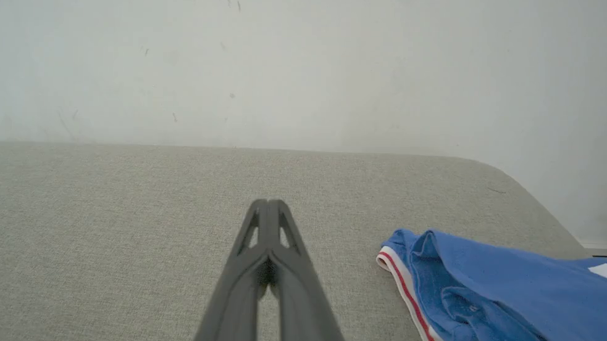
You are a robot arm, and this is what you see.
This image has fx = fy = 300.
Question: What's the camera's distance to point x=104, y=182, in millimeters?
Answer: 352 millimeters

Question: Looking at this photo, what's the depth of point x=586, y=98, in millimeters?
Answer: 556 millimeters

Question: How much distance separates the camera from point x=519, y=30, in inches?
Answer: 20.0 inches

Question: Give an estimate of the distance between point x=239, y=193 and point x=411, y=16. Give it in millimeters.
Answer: 388 millimeters

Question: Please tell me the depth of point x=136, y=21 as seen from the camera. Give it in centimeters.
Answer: 51.4 centimeters

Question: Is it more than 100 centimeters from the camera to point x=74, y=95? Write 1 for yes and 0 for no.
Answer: 0

